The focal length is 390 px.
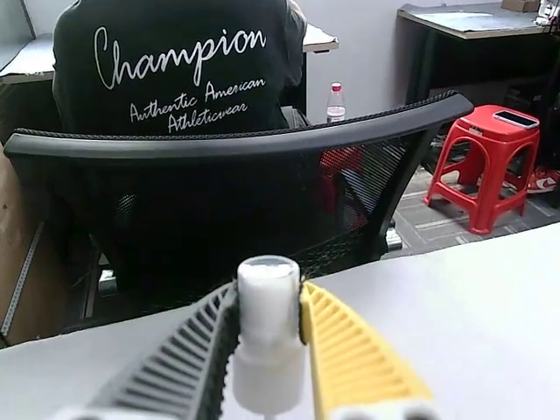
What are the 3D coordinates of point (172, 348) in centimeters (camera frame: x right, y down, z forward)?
(-2.5, 3.2, 9.3)

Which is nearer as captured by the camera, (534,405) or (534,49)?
(534,405)

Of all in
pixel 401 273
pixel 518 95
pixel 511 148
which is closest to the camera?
pixel 401 273

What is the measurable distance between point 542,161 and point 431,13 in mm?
939

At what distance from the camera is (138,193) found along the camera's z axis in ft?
1.74

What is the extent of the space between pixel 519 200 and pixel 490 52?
1013 mm

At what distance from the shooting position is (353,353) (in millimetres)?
95

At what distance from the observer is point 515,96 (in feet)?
6.83

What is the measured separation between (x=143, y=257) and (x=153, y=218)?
0.306ft

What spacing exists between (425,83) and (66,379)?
2.30 m

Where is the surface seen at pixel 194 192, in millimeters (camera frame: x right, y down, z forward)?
(-119, -27, 543)

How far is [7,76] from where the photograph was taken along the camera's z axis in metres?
1.34

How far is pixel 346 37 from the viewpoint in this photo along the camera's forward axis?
7.367ft

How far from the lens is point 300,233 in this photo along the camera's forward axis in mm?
643

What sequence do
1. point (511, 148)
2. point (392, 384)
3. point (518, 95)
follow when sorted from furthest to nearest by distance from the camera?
1. point (518, 95)
2. point (511, 148)
3. point (392, 384)

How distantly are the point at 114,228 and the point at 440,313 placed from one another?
17.75 inches

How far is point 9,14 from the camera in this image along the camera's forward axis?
1.71 m

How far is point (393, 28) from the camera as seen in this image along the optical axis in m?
2.28

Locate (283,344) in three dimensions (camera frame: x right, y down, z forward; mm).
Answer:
(1, 44, 130)

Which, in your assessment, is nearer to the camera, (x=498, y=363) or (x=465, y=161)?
(x=498, y=363)

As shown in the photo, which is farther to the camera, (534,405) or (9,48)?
(9,48)

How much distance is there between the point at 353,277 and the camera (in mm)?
469

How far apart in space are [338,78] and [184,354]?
8.029 feet
